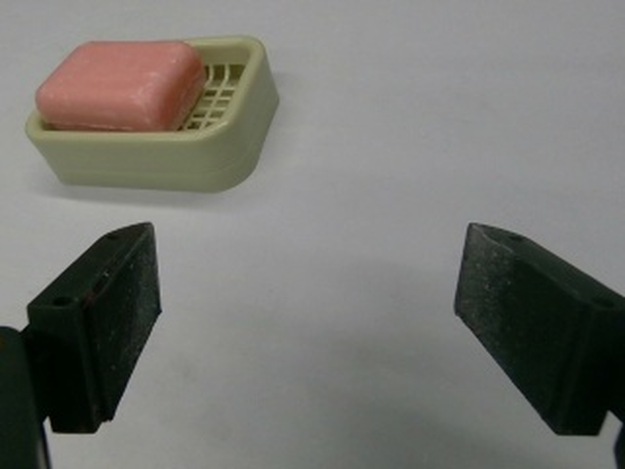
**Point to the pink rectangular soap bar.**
(122,85)

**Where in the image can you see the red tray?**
I don't see the red tray anywhere in the frame.

